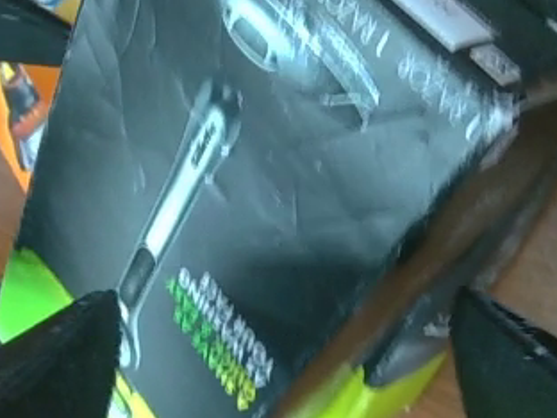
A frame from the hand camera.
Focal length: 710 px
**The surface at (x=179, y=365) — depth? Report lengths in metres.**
0.176

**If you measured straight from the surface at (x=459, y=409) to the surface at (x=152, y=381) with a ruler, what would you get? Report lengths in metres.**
0.121

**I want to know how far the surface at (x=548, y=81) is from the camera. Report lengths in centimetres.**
11.8

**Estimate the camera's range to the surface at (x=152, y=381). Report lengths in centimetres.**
18.7

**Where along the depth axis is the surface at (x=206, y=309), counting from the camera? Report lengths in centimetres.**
16.4

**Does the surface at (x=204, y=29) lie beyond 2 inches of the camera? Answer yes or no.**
Yes

